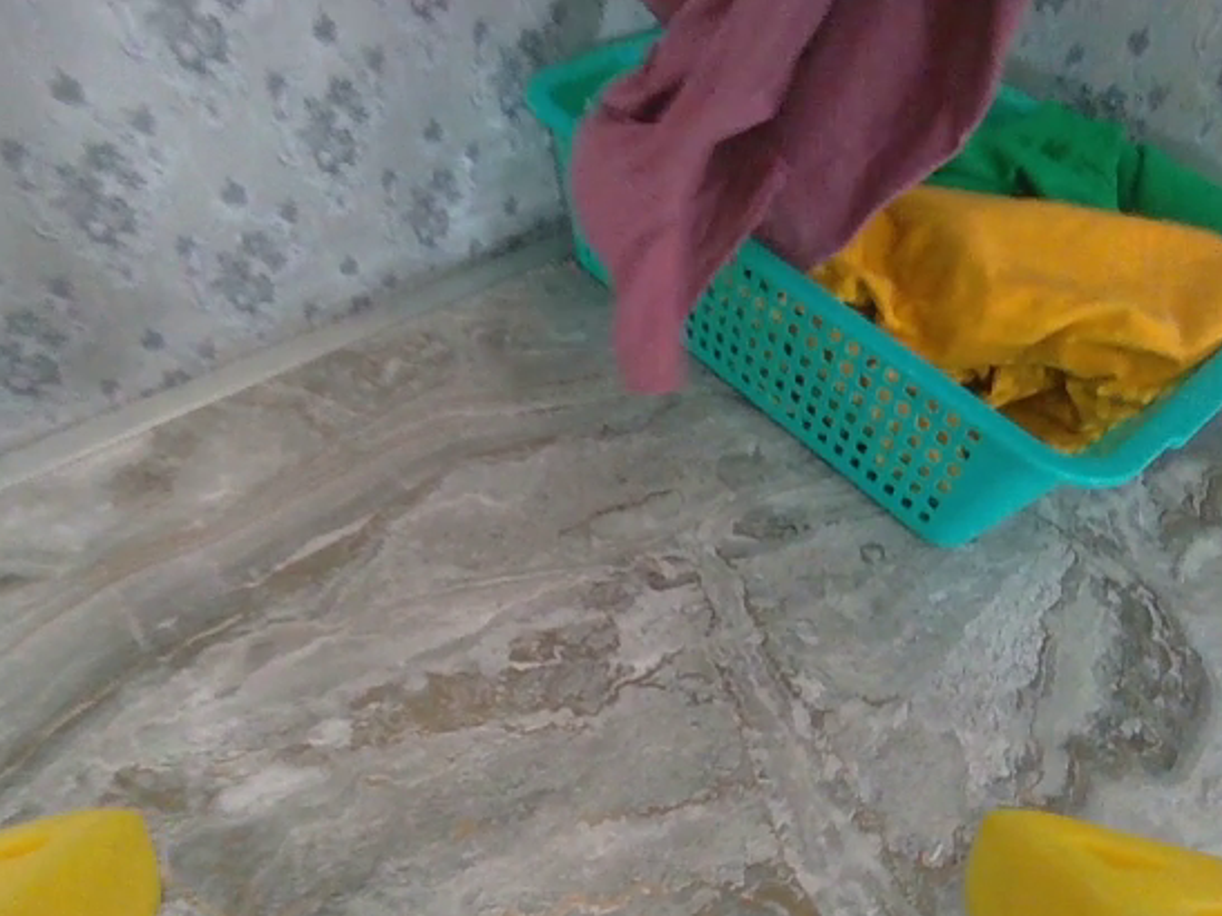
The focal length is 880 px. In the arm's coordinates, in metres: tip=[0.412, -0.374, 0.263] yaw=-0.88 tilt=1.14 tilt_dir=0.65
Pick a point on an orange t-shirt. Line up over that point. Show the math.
Orange t-shirt: pixel (1028, 284)
Spot straight below the gripper: below the picture
Gap right in the picture ≈ 0.225 m
Gap up in the picture ≈ 0.306 m
Picture right, in the arm's axes = (cos(yaw), sin(yaw)) = (cos(-0.88), sin(-0.88)) = (0.637, -0.771)
Picture up, in the arm's axes = (-sin(yaw), cos(yaw)) = (0.771, 0.637)
Move = gap right × picture right + gap up × picture up = 0.225 × (0.637, -0.771) + 0.306 × (0.771, 0.637) = (0.379, 0.021) m
Goal = tip + move = (0.412, -0.374) + (0.379, 0.021) = (0.791, -0.353) m
Distance to move = √(0.379² + 0.021²) = 0.380 m
Lined up before the move (within 0.02 m)? 0.380 ≥ 0.02, so no
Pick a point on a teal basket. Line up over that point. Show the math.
Teal basket: pixel (872, 418)
Spot straight below the gripper: below the picture
Gap right in the picture ≈ 0.161 m
Gap up in the picture ≈ 0.267 m
Picture right, in the arm's axes = (cos(yaw), sin(yaw)) = (cos(-0.88), sin(-0.88)) = (0.637, -0.771)
Picture up, in the arm's axes = (-sin(yaw), cos(yaw)) = (0.771, 0.637)
Move = gap right × picture right + gap up × picture up = 0.161 × (0.637, -0.771) + 0.267 × (0.771, 0.637) = (0.308, 0.046) m
Goal = tip + move = (0.412, -0.374) + (0.308, 0.046) = (0.720, -0.328) m
Distance to move = √(0.308² + 0.046²) = 0.311 m
Lined up before the move (within 0.02 m)? 0.311 ≥ 0.02, so no
